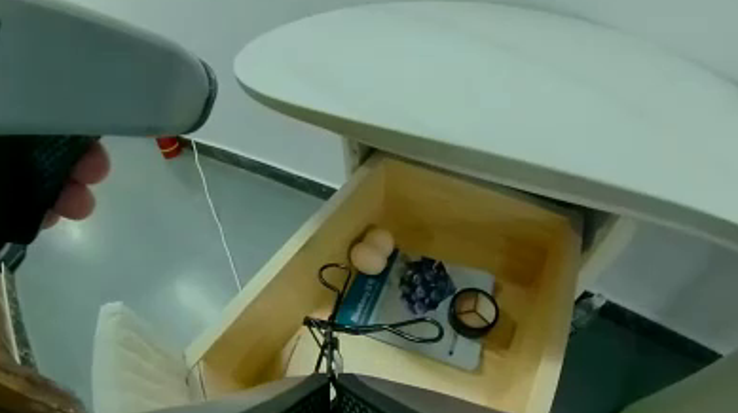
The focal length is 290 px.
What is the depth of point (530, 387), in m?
0.15
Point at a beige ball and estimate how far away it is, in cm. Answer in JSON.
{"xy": [370, 252], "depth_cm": 31.3}
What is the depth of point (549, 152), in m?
0.08
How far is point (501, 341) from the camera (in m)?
0.26
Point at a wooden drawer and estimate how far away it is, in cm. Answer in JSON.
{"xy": [272, 277], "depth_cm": 22.1}
